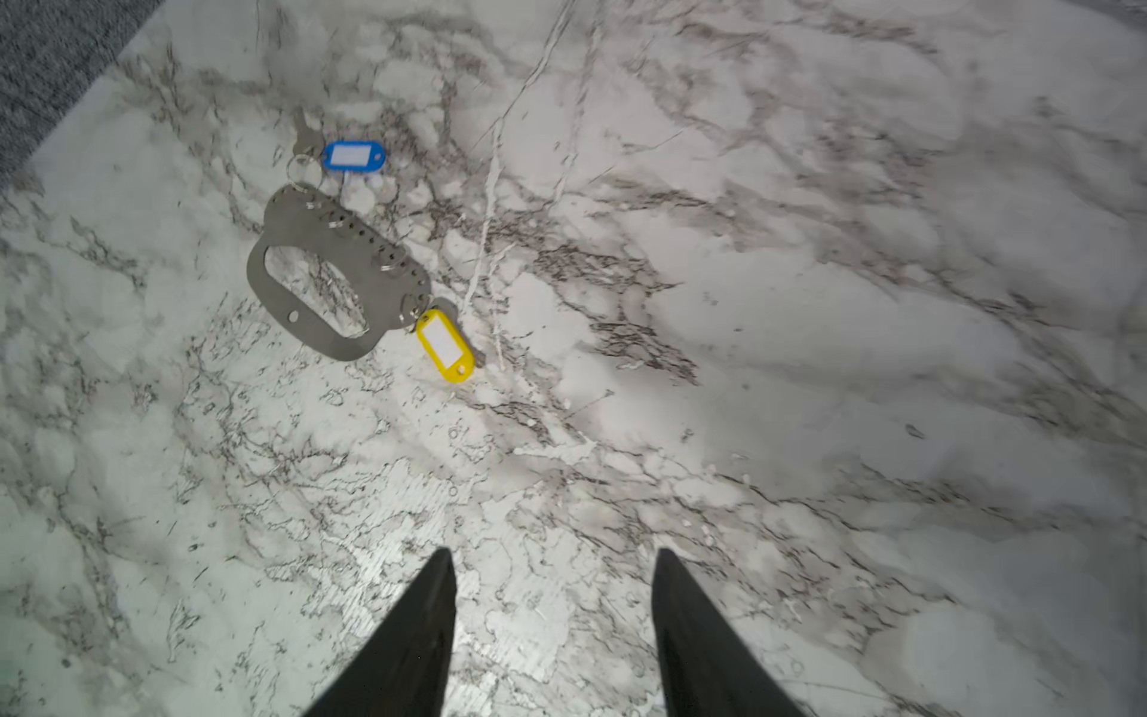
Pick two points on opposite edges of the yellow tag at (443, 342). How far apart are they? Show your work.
True size ≈ 4.9 cm
Edge pixels: (424, 312), (466, 379)
Size in pixels = √((466 − 424)² + (379 − 312)²) = 79 px
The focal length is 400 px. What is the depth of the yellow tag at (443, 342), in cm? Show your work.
Depth = focal length × true size / size in pixels = 400 × 4.9 / 79 = 24.8 cm
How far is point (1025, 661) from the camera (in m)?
0.185
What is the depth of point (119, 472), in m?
0.266
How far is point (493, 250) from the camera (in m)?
0.265
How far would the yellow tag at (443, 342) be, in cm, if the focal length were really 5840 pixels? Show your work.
Depth = focal length × true size / size in pixels = 5840 × 4.9 / 79 = 362.2 cm
